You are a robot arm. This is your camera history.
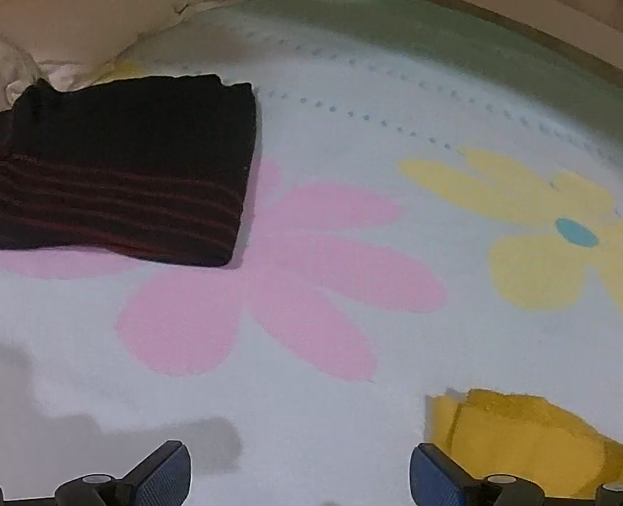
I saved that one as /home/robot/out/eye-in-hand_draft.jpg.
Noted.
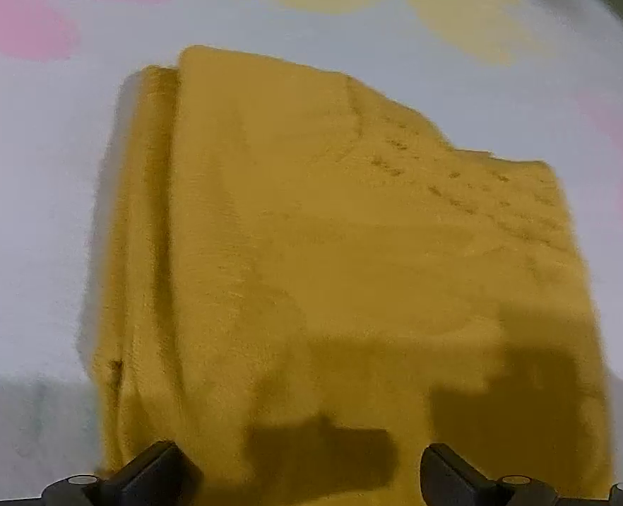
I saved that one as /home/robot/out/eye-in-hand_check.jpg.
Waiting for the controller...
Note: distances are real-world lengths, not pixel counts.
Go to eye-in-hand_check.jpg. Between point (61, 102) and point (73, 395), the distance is 0.11 meters.
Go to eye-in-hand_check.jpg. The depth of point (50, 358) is 0.13 meters.
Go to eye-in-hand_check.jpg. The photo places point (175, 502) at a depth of 0.12 meters.
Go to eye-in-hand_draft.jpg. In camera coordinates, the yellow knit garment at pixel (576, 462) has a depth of 0.24 meters.
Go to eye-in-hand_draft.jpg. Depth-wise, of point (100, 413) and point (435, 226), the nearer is point (100, 413).
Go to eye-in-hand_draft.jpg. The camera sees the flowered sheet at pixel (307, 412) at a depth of 0.25 meters.
